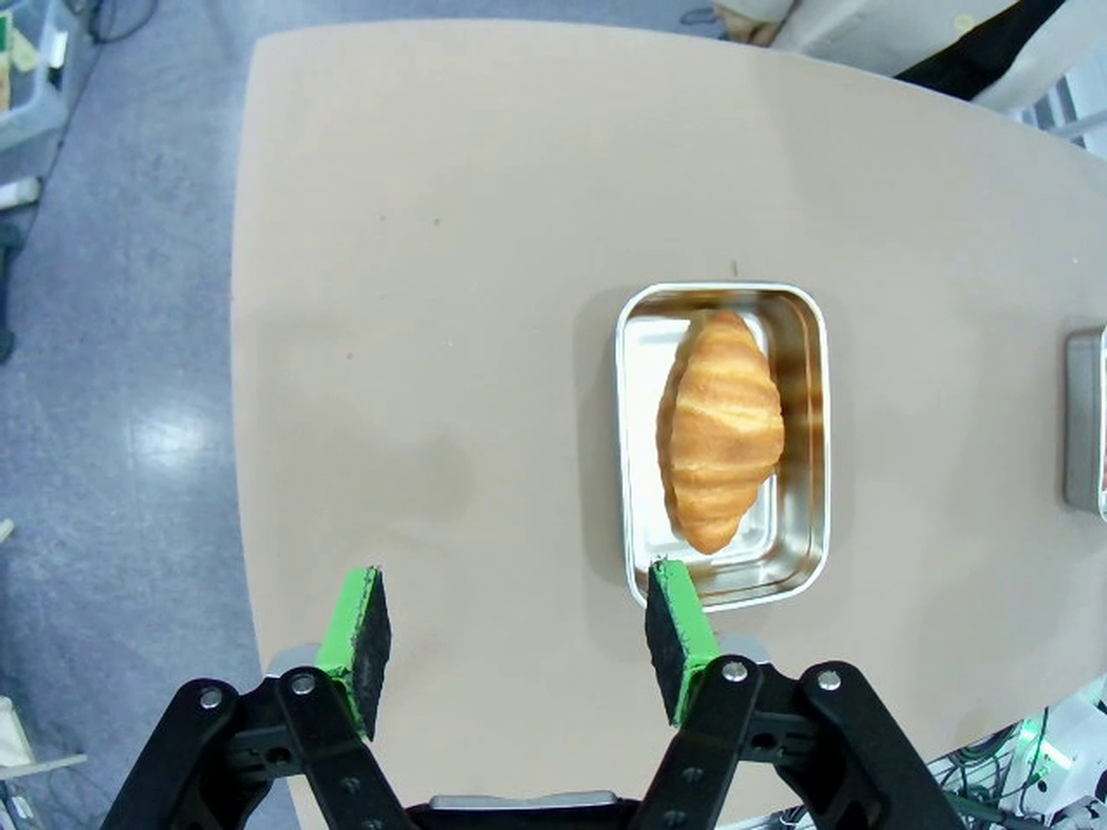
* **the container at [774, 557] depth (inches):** 15.4
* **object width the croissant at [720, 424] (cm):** 7.6
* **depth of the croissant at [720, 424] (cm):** 34.5
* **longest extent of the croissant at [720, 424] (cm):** 14.5
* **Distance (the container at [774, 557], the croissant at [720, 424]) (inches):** 4.4
